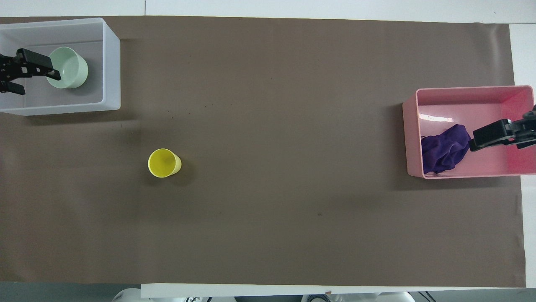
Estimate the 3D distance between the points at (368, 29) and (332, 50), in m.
0.13
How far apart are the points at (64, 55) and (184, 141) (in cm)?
43.7
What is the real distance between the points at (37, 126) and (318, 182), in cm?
85.4
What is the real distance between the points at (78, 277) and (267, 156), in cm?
63.8
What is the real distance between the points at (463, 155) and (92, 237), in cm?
110.1
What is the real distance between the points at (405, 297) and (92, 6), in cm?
131.8
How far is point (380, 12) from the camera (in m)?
0.89
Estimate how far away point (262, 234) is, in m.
0.83
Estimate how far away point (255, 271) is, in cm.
82.1
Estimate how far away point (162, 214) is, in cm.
83.7
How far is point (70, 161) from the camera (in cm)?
84.4
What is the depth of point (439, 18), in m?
0.89
